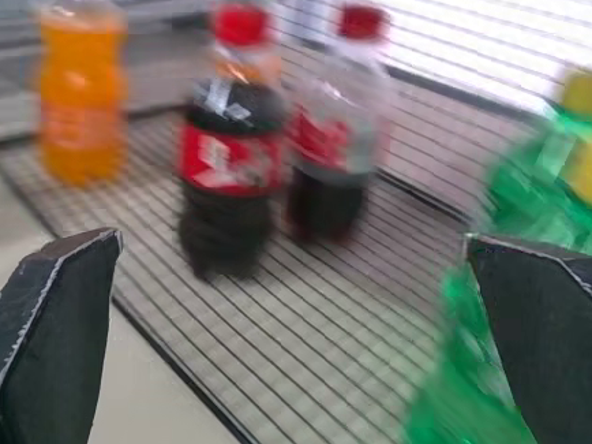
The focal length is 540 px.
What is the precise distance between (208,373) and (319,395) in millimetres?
59

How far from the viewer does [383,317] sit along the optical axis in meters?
0.339

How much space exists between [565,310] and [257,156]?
22.9 centimetres

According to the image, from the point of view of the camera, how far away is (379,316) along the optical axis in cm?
34.0

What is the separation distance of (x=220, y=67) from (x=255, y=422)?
0.181 meters

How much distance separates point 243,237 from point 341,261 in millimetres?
83

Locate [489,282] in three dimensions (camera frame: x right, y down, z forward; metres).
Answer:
(0.034, 0.011, 0.099)

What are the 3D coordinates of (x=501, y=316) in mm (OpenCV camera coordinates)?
(35, 16, 96)

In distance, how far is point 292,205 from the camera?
0.370 metres

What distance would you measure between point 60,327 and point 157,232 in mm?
309

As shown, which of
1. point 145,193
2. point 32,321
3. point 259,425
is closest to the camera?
point 32,321

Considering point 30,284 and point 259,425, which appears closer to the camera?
point 30,284

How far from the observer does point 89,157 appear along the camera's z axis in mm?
384

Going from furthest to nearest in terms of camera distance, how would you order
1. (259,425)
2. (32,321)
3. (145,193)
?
(145,193)
(259,425)
(32,321)

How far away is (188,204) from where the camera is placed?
31.6 centimetres

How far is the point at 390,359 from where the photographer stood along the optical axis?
312mm

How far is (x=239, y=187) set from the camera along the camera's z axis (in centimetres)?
30.1

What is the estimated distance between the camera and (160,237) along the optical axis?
0.369 metres

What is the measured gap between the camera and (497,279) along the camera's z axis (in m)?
0.097

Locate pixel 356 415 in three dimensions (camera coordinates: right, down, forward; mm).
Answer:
(30, 96, 278)

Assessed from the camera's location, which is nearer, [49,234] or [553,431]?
[553,431]

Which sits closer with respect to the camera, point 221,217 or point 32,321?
point 32,321

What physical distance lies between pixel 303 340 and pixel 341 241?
0.093m
